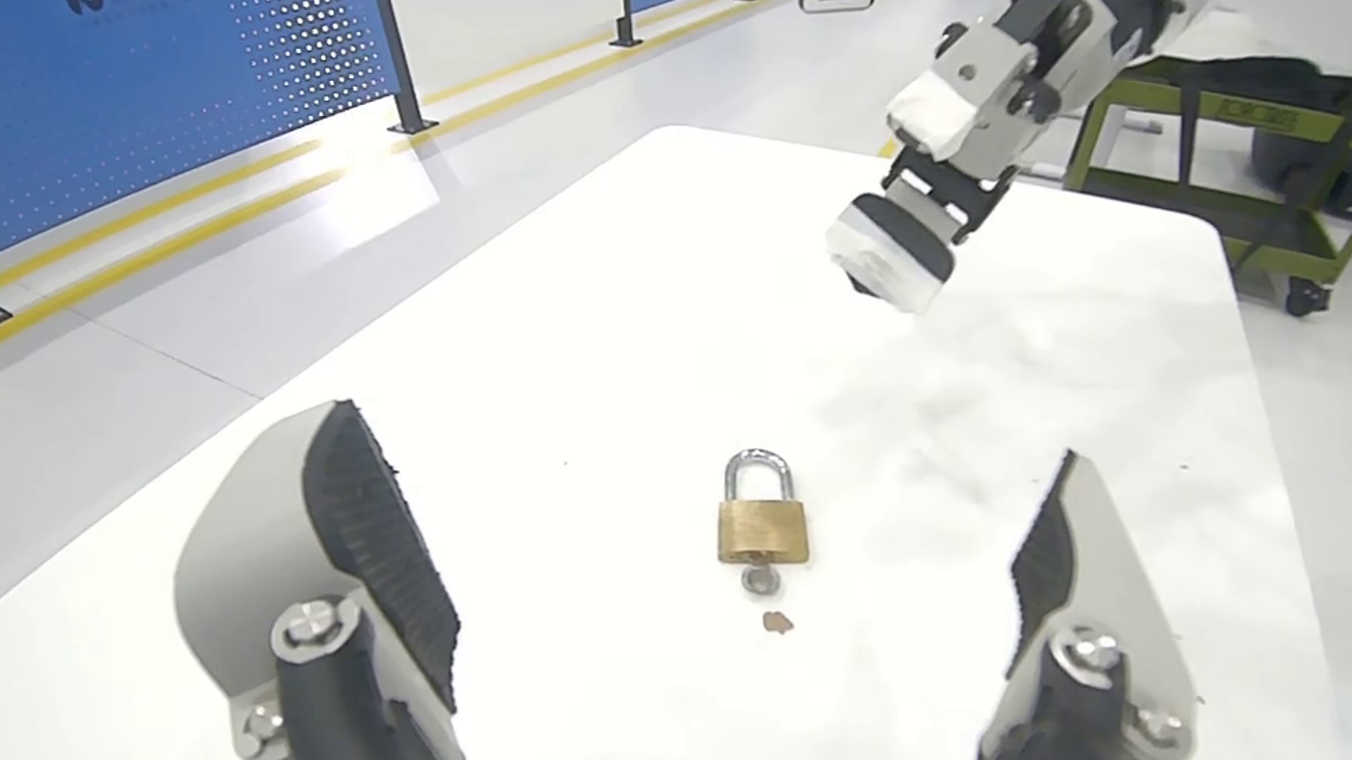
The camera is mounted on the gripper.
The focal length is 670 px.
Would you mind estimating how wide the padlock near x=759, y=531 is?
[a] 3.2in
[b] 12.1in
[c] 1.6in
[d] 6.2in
[c] 1.6in
